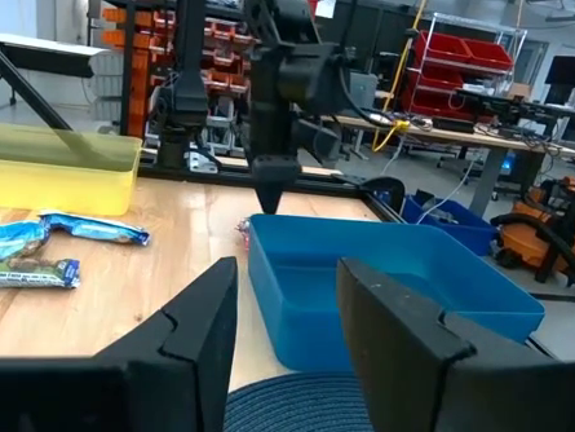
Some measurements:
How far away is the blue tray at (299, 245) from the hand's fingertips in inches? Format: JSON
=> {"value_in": 16.1}
